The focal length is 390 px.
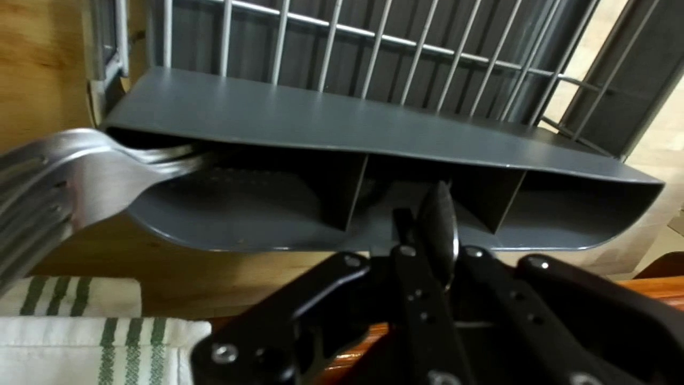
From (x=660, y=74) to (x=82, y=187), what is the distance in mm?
324

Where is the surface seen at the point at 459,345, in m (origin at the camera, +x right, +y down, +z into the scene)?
(0.023, 0.030, 0.078)

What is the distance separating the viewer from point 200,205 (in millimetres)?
180

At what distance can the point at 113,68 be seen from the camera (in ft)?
0.559

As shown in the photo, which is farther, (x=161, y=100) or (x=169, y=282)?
(x=169, y=282)

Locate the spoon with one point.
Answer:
[439, 230]

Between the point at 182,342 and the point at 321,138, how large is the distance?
0.442 feet

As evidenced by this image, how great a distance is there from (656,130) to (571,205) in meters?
0.253

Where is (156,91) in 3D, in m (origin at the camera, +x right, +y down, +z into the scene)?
(-0.084, -0.046, 0.175)

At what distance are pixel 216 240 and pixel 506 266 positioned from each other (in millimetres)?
115

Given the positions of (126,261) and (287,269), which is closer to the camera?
(126,261)

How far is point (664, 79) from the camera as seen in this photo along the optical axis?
25.0 centimetres

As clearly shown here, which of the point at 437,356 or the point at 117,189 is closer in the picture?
the point at 437,356

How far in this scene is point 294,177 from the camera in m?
0.228

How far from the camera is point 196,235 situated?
0.165m

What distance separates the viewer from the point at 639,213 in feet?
0.821

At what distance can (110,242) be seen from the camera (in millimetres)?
327

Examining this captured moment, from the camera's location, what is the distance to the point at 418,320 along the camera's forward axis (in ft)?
0.288
